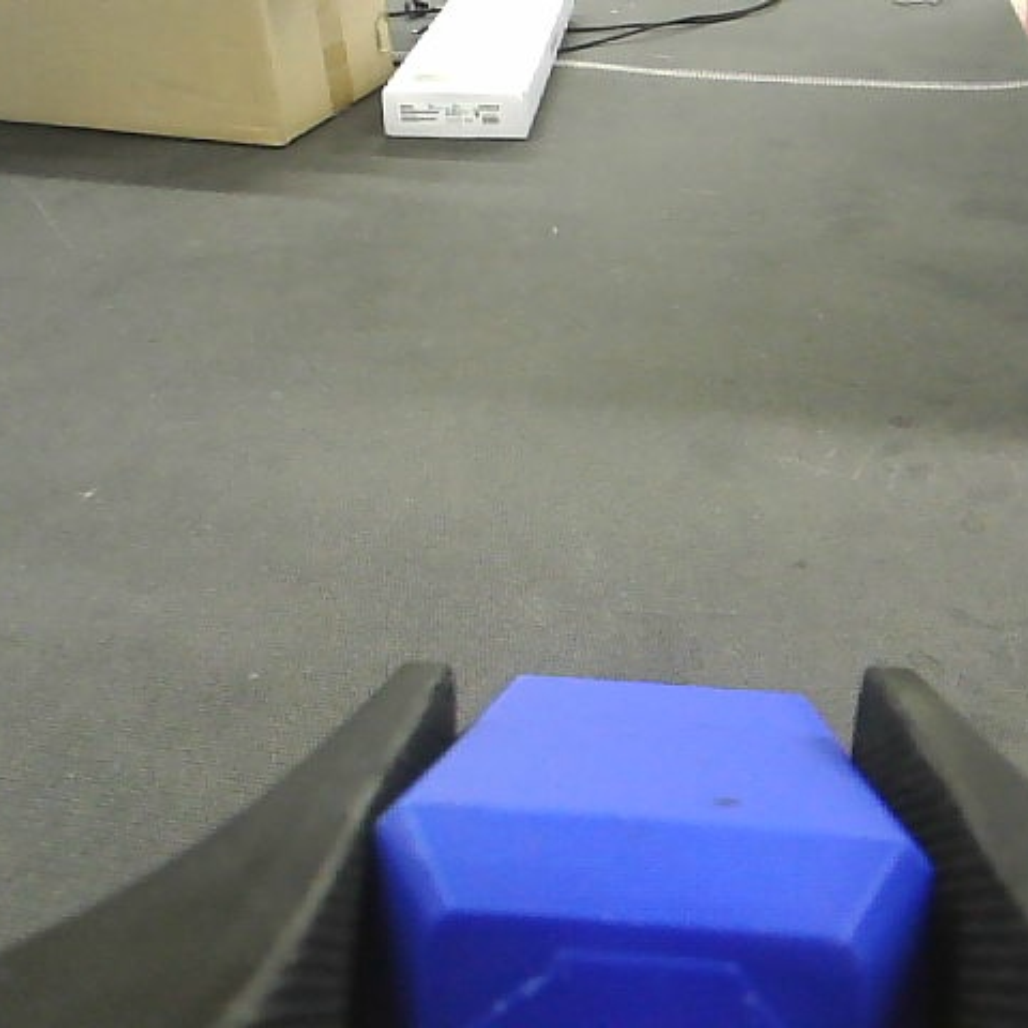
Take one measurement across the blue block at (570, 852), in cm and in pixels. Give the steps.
True span ≈ 4.6 cm
Endpoints: (380, 852), (921, 852)
Apparent span = 921 - 380 = 541 px
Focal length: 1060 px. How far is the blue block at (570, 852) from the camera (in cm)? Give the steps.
Depth = focal length * true span / apparent span = 1060 * 4.6 / 541 = 9.0 cm
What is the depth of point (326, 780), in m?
0.096
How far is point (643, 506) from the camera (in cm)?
56.9
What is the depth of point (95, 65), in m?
1.022
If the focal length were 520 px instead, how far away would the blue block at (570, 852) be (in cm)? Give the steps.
Depth = focal length * true span / apparent span = 520 * 4.6 / 541 = 4.4 cm
